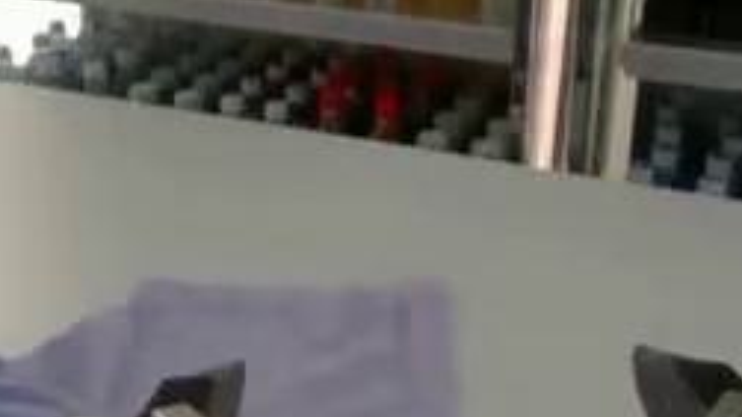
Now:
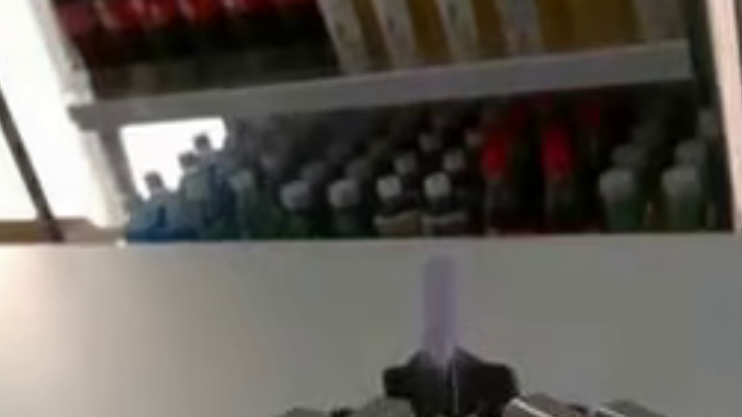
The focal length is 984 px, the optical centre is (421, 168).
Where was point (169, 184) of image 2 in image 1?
[18, 60]
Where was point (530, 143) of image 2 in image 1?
[367, 91]
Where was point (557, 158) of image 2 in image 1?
[387, 108]
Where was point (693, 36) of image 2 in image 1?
[521, 30]
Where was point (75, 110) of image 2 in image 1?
out of view
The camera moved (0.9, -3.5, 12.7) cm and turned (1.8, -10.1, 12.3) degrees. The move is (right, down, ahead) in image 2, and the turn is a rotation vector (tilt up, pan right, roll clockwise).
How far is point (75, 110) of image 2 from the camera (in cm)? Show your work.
Same point in image 1: out of view, so can't triangulate
Depth ~ 137.9 cm
